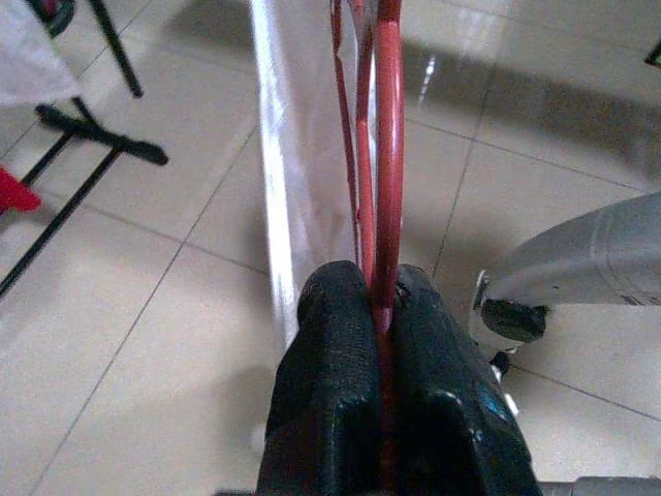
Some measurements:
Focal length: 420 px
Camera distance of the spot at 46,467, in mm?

748 millimeters.

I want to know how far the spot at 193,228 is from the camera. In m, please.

0.952 meters.

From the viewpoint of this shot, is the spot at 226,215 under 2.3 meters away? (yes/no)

Yes.

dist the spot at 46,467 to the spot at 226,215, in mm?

578 millimeters.

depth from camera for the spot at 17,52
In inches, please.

27.8 inches.

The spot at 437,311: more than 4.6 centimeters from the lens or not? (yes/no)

Yes.

